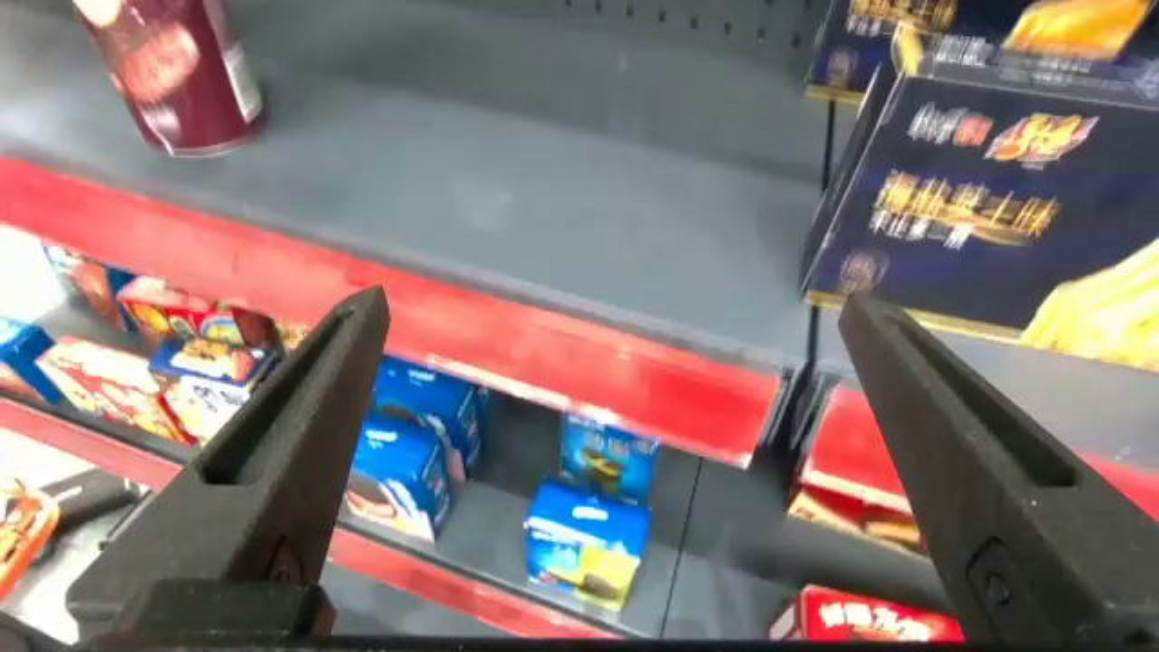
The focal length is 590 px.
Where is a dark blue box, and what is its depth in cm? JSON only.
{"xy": [980, 200], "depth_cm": 21.1}
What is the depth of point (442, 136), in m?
0.34
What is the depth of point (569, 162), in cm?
32.5
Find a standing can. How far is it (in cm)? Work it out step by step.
Pixel: (181, 73)
Edge pixels: (117, 88), (238, 41)
Size in pixels = √((238 - 117)² + (88 - 41)²) = 130 px
Real size ≈ 6.2 cm
Distance = focal length · real size / size in pixels = 590 · 6.2 / 130 = 28.1 cm
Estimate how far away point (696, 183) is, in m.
0.31
